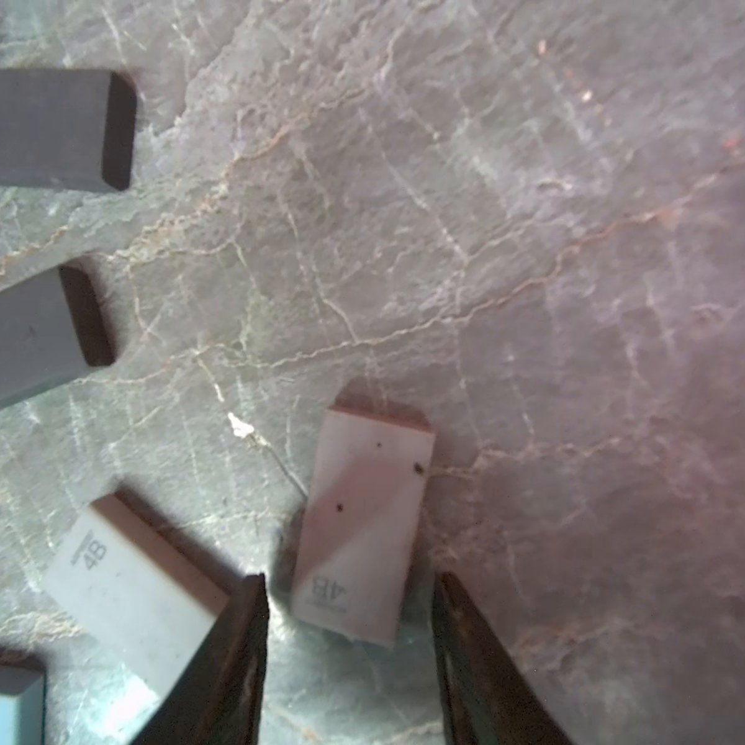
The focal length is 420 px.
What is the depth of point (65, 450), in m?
0.113
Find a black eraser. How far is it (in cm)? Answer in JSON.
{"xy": [24, 339], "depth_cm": 10.3}
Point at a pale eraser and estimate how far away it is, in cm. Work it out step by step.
Position in the image: (372, 451)
Edges: (338, 632), (380, 418)
Apparent span = sqrt((380 - 338)^2 + (632 - 418)^2) = 218 px
Actual span: about 4.6 cm
Depth = focal length * actual span / apparent span = 420 * 4.6 / 218 = 8.9 cm
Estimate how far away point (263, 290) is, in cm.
10.4
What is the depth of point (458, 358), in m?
0.097
